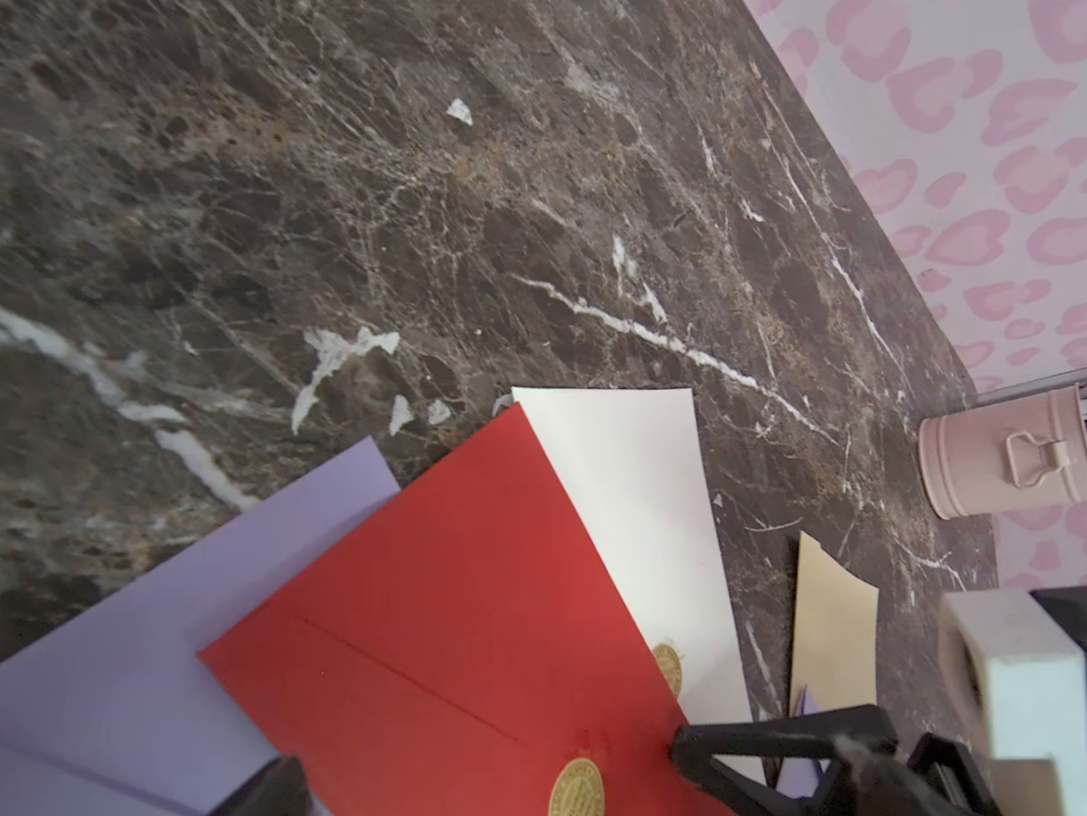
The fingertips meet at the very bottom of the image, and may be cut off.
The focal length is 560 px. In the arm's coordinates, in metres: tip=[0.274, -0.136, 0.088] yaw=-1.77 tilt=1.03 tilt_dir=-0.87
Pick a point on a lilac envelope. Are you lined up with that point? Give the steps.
Lilac envelope: at (99, 728)
Going straight down, the gripper lands at: (377, 737)
Gap right in the image ~ -0.056 m
Gap up in the image ~ 0.007 m
Image right, in the arm's axes = (cos(yaw), sin(yaw)) = (cos(-1.77), sin(-1.77)) = (-0.198, -0.980)
Image up, in the arm's axes = (-sin(yaw), cos(yaw)) = (0.980, -0.198)
Move = gap right * image right + gap up * image up = -0.056 * (-0.198, -0.980) + 0.007 * (0.980, -0.198) = (0.018, 0.053) m
Target = tip + move = (0.274, -0.136) + (0.018, 0.053) = (0.292, -0.083) m
Distance to move = sqrt(0.018**2 + 0.053**2) = 0.056 m
Lined up (within 0.02 m)? 0.056 >= 0.02, so no
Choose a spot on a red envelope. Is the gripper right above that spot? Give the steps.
Red envelope: at (448, 662)
Going straight down, the gripper lands at: (377, 737)
Gap right in the image ~ 0.019 m
Gap up in the image ~ 0.016 m
Image right, in the arm's axes = (cos(yaw), sin(yaw)) = (cos(-1.77), sin(-1.77)) = (-0.198, -0.980)
Image up, in the arm's axes = (-sin(yaw), cos(yaw)) = (0.980, -0.198)
Move = gap right * image right + gap up * image up = 0.019 * (-0.198, -0.980) + 0.016 * (0.980, -0.198) = (0.012, -0.022) m
Target = tip + move = (0.274, -0.136) + (0.012, -0.022) = (0.286, -0.158) m
Distance to move = sqrt(0.012**2 + (-0.022)**2) = 0.025 m
Lined up (within 0.02 m)? 0.025 >= 0.02, so no
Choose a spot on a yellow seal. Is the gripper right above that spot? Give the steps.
Yellow seal: at (663, 651)
Going straight down, the gripper lands at: (377, 737)
Gap right in the image ~ 0.118 m
Gap up in the image ~ 0.018 m
Image right, in the arm's axes = (cos(yaw), sin(yaw)) = (cos(-1.77), sin(-1.77)) = (-0.198, -0.980)
Image up, in the arm's axes = (-sin(yaw), cos(yaw)) = (0.980, -0.198)
Move = gap right * image right + gap up * image up = 0.118 * (-0.198, -0.980) + 0.018 * (0.980, -0.198) = (-0.006, -0.119) m
Target = tip + move = (0.274, -0.136) + (-0.006, -0.119) = (0.268, -0.255) m
Distance to move = sqrt((-0.006)**2 + (-0.119)**2) = 0.119 m
Lined up (within 0.02 m)? 0.119 >= 0.02, so no
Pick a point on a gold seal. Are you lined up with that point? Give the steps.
Gold seal: at (580, 790)
Going straight down, the gripper lands at: (377, 737)
Gap right in the image ~ 0.072 m
Gap up in the image ~ -0.023 m
Image right, in the arm's axes = (cos(yaw), sin(yaw)) = (cos(-1.77), sin(-1.77)) = (-0.198, -0.980)
Image up, in the arm's axes = (-sin(yaw), cos(yaw)) = (0.980, -0.198)
Move = gap right * image right + gap up * image up = 0.072 * (-0.198, -0.980) + (-0.023) * (0.980, -0.198) = (-0.037, -0.066) m
Target = tip + move = (0.274, -0.136) + (-0.037, -0.066) = (0.237, -0.202) m
Distance to move = sqrt((-0.037)**2 + (-0.066)**2) = 0.076 m
Lined up (within 0.02 m)? 0.076 >= 0.02, so no
